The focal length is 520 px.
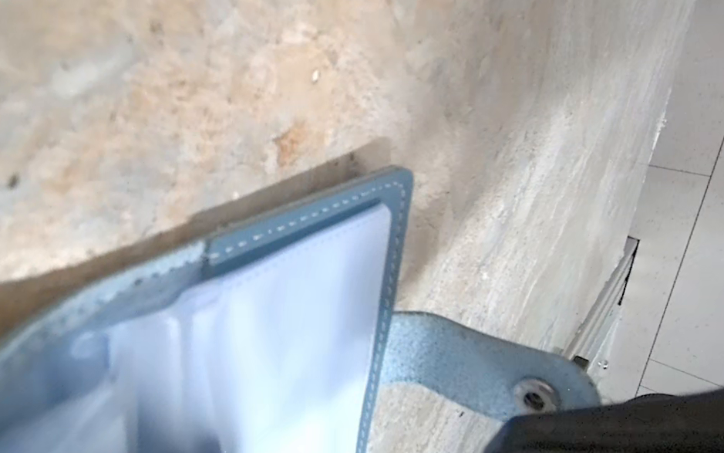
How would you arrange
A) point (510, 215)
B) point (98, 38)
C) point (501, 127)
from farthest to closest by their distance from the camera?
point (510, 215), point (501, 127), point (98, 38)

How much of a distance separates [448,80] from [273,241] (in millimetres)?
72

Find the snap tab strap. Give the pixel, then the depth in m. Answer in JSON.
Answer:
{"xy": [437, 346], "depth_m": 0.129}

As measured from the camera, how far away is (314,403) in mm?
118

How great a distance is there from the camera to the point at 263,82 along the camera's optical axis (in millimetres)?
80

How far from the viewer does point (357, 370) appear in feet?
0.427

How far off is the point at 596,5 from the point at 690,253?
1.639 feet

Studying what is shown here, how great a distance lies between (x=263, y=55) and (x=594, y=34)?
0.219 metres

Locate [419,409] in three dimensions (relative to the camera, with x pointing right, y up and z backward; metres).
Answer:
(0.017, -0.060, -0.196)

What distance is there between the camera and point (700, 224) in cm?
64.7

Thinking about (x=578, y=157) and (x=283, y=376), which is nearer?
(x=283, y=376)

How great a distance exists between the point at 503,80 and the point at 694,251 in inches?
22.57

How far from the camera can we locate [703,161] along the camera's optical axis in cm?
62.3

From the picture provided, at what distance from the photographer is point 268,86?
8.1 centimetres

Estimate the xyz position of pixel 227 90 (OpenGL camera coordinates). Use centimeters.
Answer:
(-2.0, 1.9, -7.3)

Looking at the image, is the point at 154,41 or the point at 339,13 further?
the point at 339,13

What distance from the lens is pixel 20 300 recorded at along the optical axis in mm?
54

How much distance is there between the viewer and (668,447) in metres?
0.103
